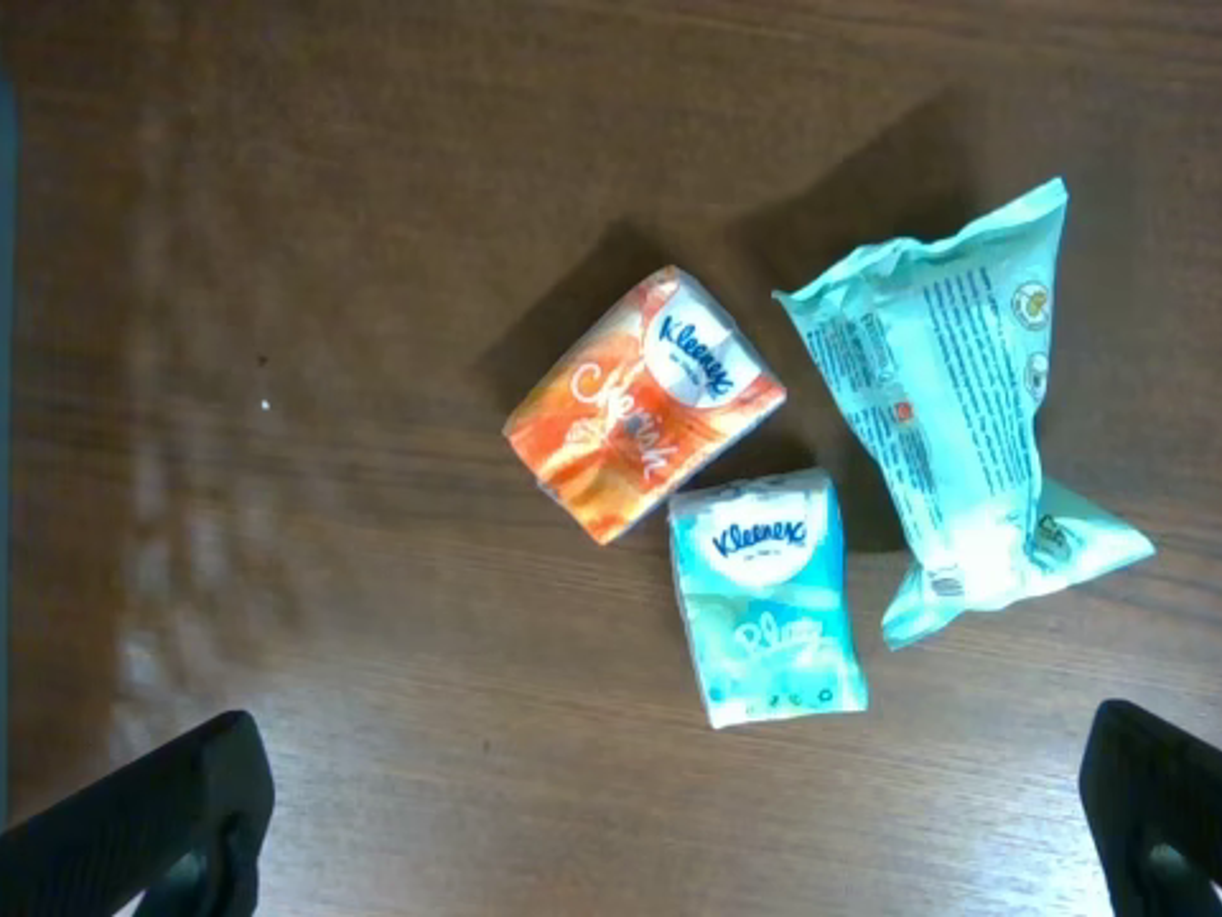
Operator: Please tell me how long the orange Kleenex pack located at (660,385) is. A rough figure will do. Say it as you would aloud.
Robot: Seventy-seven millimetres
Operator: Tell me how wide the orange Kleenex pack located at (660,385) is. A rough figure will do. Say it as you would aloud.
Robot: Fifty-three millimetres
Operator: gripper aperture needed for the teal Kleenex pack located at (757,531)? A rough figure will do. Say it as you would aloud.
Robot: Fifty millimetres
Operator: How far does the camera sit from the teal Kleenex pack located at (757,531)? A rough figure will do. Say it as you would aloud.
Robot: Two hundred fifty-one millimetres
